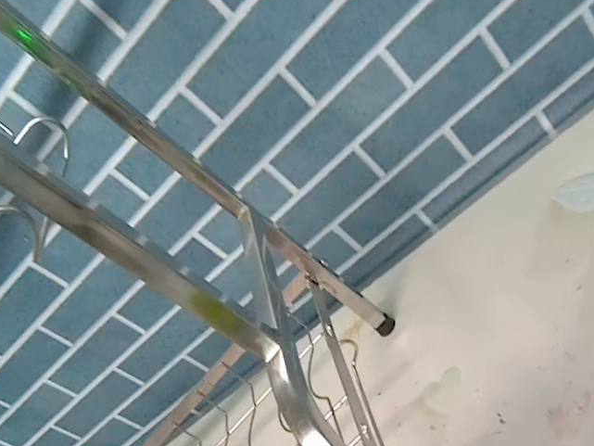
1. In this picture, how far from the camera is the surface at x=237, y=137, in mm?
530
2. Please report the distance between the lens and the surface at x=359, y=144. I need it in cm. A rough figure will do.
53
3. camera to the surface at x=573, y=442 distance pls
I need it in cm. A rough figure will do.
32
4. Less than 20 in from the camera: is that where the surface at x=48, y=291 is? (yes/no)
no
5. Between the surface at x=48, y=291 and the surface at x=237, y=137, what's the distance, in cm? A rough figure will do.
24
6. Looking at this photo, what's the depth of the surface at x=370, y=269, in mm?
603
